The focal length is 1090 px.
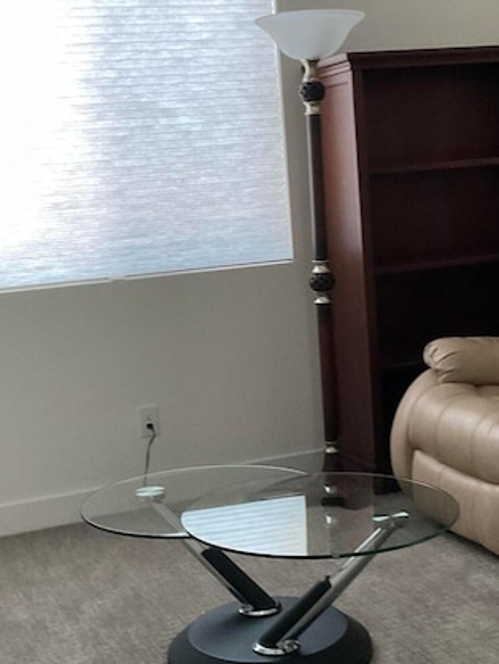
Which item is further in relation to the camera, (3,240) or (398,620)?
(3,240)

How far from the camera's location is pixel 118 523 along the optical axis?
2.66 m

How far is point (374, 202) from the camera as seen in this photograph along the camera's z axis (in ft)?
13.8

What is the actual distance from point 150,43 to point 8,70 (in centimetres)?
52

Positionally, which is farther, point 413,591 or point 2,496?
point 2,496

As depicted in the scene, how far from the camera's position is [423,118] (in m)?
4.20

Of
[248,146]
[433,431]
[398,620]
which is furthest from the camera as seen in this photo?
[248,146]

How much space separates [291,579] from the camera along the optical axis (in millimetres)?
3211

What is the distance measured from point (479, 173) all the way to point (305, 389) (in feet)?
3.62

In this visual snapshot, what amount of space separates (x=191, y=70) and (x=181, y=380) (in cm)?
115

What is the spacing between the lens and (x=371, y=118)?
411 cm

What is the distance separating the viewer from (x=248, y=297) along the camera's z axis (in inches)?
164

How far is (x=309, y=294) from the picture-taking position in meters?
4.25

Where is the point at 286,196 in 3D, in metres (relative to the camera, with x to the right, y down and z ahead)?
(0.14, -0.53, 4.21)

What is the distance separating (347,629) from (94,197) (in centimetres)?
193

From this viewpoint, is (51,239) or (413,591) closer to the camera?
(413,591)

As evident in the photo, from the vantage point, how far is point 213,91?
407 cm

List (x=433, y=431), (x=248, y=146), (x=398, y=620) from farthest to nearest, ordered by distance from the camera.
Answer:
(x=248, y=146), (x=433, y=431), (x=398, y=620)

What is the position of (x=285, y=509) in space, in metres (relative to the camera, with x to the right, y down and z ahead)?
(0.09, 0.44, 2.70)

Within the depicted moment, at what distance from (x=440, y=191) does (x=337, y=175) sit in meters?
0.51

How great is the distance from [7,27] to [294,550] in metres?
2.31

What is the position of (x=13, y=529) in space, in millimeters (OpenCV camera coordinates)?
(-850, 713, 3913)

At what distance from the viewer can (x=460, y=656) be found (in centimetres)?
266
